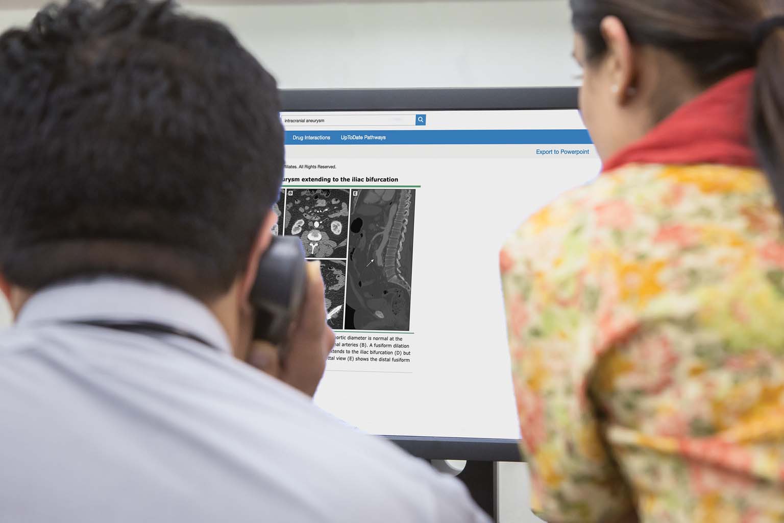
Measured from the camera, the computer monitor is 1176 millimeters away.
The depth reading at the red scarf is 891 millimeters.
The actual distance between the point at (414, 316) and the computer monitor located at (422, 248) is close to 66 millimeters.
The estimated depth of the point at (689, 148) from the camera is 889 millimeters.
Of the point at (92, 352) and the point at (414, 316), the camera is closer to the point at (92, 352).
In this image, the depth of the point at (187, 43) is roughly 830 millimeters.
